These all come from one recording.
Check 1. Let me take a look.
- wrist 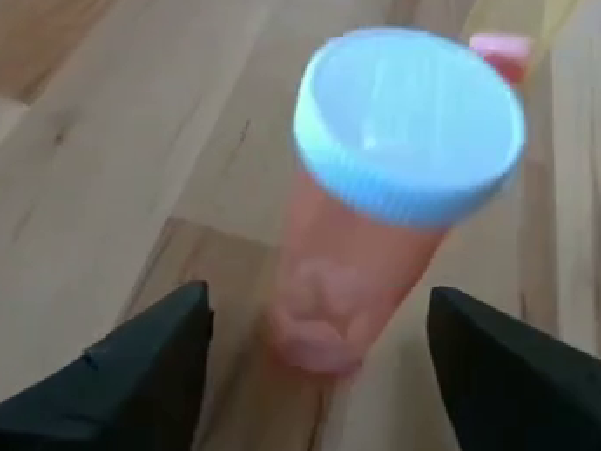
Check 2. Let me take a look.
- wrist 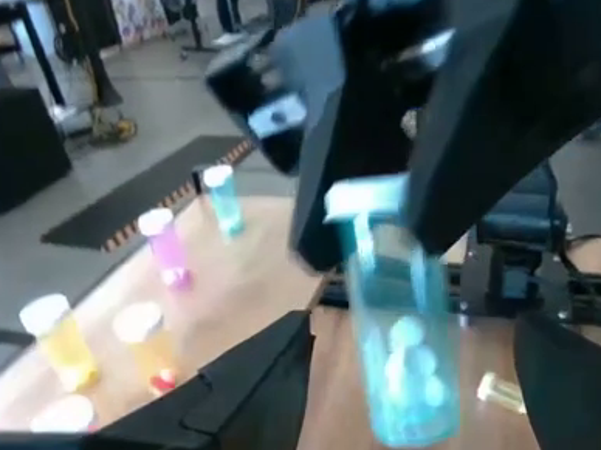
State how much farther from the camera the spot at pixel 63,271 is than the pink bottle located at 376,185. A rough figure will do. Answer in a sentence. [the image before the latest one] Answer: The spot at pixel 63,271 sits deeper in the scene than the pink bottle located at 376,185, by 0.05 m.
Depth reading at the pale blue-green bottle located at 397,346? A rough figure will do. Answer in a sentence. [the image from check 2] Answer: The scene depth at the pale blue-green bottle located at 397,346 is 0.10 m.
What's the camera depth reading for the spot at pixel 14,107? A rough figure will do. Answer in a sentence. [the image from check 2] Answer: The spot at pixel 14,107 has a depth from the camera of 3.20 m.
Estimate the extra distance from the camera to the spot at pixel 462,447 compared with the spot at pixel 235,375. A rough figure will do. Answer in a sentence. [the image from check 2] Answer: With the spot at pixel 235,375 set to zero depth, the spot at pixel 462,447 sits at 0.34 m.
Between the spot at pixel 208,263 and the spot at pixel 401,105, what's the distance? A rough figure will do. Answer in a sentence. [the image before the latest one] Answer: The spot at pixel 401,105 lies at a distance from the spot at pixel 208,263 of about 0.07 m.
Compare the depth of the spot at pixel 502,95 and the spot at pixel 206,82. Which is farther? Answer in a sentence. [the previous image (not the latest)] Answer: Given the spot at pixel 502,95 and the spot at pixel 206,82, the farther one from the lens is the spot at pixel 206,82.
